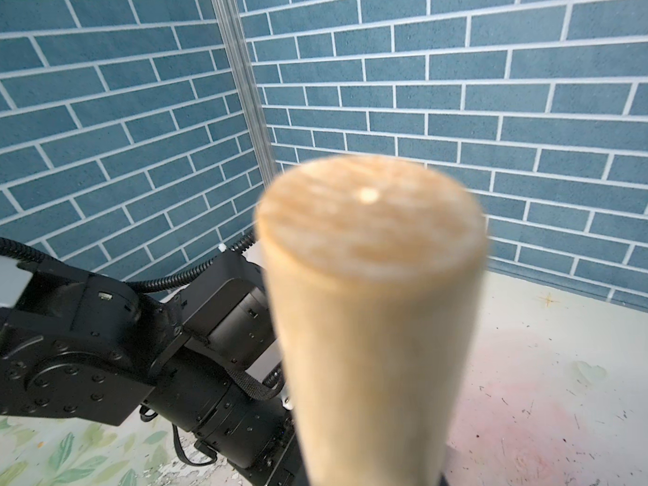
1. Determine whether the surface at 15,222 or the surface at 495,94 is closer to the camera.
surface at 495,94
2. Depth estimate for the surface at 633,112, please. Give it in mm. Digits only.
377
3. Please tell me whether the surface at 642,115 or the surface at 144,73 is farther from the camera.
surface at 144,73
